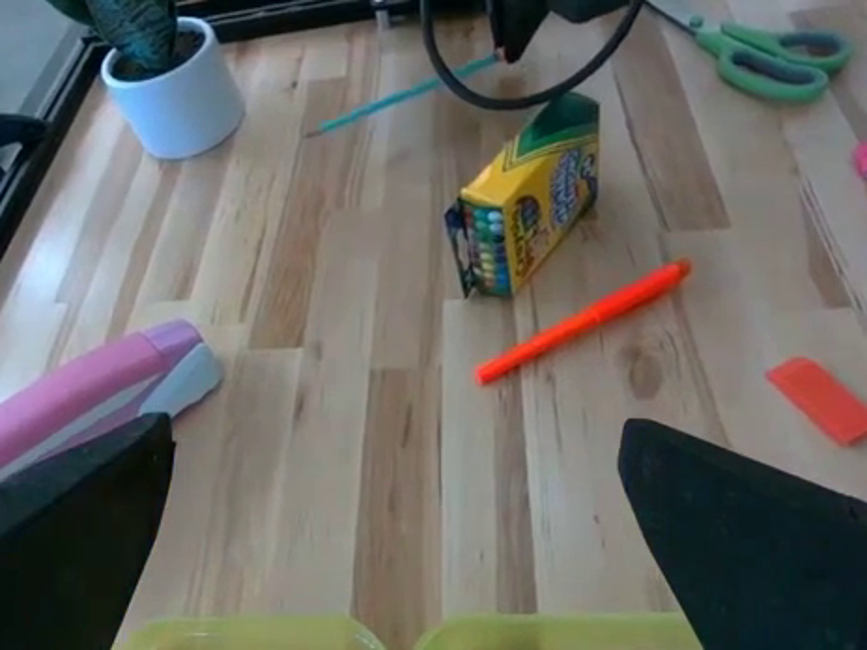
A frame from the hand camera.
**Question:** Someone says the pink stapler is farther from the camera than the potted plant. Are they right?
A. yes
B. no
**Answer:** B

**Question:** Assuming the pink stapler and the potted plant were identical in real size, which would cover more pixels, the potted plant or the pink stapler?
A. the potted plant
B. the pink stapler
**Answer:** B

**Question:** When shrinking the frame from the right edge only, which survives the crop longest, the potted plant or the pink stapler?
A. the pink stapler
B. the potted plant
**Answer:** A

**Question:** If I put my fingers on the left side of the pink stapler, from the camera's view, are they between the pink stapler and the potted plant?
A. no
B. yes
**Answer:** A

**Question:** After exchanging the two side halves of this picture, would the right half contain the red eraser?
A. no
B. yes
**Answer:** A

